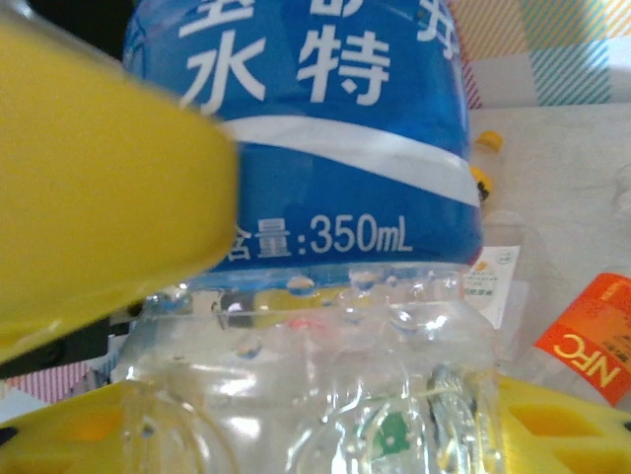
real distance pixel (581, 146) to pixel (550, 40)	5.6 inches
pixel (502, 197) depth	18.2 inches
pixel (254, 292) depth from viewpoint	2.9 inches
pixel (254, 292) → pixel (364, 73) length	1.8 inches
